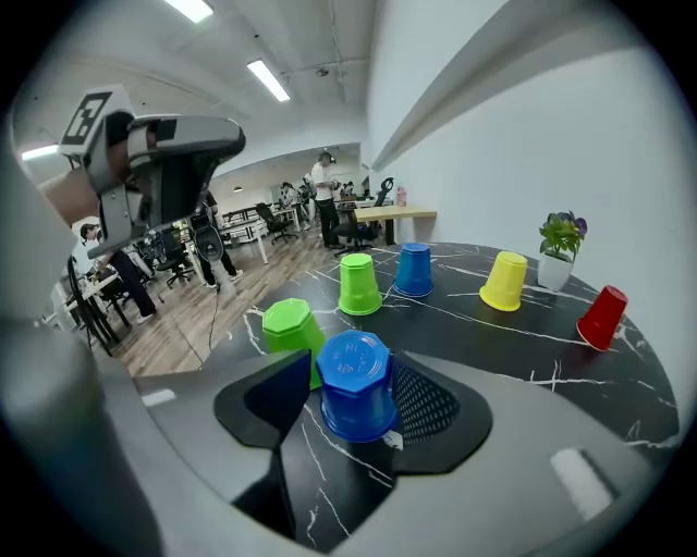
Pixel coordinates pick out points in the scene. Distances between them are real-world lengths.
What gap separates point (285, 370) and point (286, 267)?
2.46 m

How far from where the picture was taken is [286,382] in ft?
0.23

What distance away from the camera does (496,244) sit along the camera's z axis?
1.909ft

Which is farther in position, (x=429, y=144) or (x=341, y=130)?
(x=341, y=130)

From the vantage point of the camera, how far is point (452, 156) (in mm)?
764

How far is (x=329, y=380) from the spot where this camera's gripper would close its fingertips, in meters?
0.03

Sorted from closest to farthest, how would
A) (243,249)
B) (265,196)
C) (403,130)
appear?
(403,130)
(243,249)
(265,196)

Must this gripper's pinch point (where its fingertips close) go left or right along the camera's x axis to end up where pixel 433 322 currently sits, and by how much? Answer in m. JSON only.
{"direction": "right", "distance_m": 0.124}

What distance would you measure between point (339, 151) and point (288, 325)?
548.2 centimetres

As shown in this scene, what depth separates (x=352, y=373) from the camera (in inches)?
3.35

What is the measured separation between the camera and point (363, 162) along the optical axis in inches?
134.91

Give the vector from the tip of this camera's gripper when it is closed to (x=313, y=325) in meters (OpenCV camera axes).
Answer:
(-0.026, -0.004, 0.037)

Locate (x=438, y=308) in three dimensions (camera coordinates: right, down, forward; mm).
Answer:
(137, 56, 231)

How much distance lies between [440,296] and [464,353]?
0.12 meters

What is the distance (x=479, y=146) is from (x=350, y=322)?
95.1 centimetres

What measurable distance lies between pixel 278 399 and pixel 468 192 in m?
1.05

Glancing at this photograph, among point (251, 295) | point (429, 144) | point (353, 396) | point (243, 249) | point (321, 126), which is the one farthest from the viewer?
point (243, 249)

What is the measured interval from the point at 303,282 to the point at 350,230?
1.84 m

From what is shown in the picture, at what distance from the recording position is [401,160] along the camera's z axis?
1.70m

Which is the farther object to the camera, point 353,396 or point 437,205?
point 437,205

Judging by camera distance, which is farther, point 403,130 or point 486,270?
point 403,130

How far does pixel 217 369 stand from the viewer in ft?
0.53

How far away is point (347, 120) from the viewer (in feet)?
9.62

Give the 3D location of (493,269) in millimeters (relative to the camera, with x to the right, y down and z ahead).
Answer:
(231, -5, 212)

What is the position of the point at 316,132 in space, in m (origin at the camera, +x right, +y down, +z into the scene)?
(-0.763, -3.246, 3.071)

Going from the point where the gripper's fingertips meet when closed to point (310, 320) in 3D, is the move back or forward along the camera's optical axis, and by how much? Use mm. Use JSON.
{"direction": "forward", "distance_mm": 35}

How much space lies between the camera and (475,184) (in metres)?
0.64
